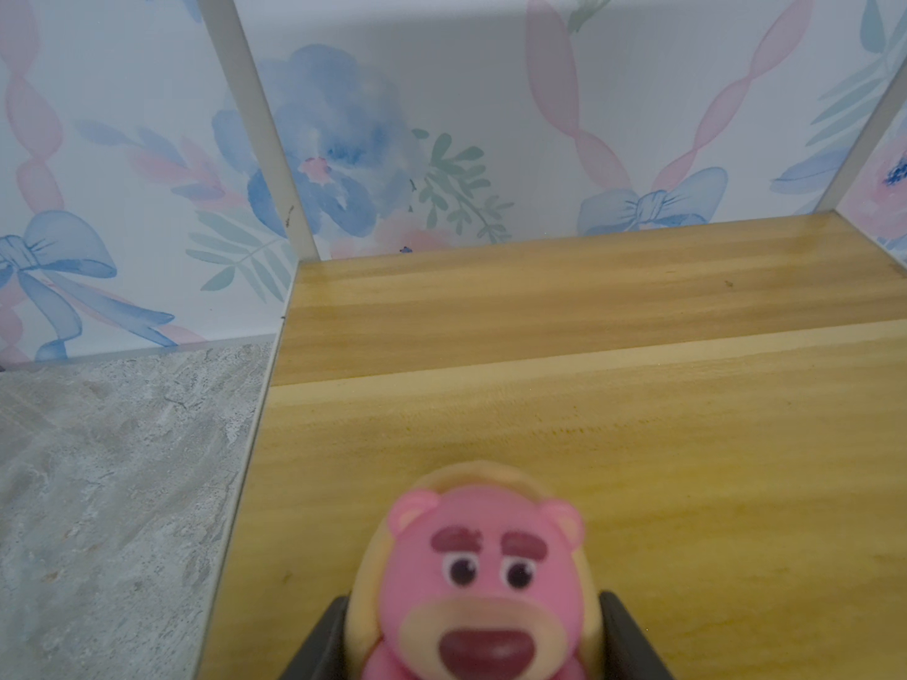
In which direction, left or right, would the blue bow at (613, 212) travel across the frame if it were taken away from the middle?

right

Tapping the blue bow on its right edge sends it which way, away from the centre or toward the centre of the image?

toward the centre

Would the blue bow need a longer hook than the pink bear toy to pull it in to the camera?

yes

